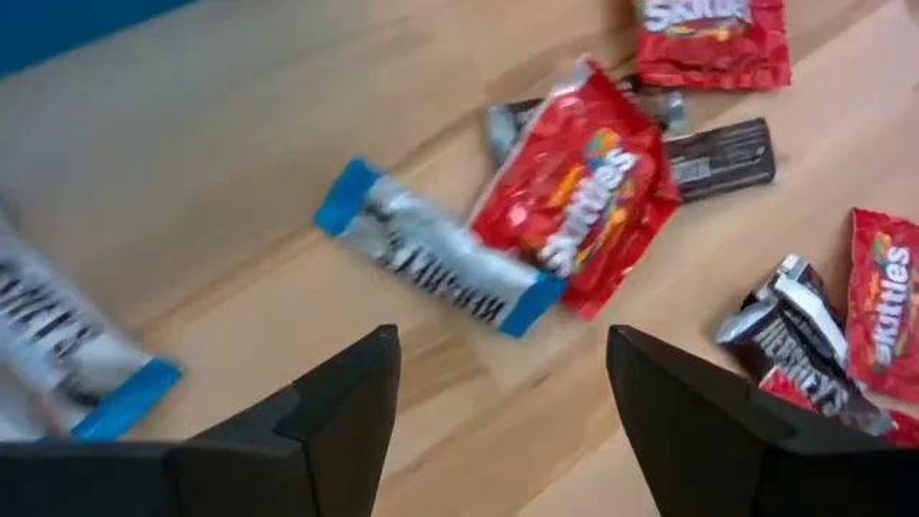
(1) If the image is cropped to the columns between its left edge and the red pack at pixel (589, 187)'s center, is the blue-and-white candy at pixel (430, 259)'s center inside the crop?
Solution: yes
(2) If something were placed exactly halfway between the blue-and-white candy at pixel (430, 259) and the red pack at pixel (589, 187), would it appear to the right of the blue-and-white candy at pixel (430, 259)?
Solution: yes
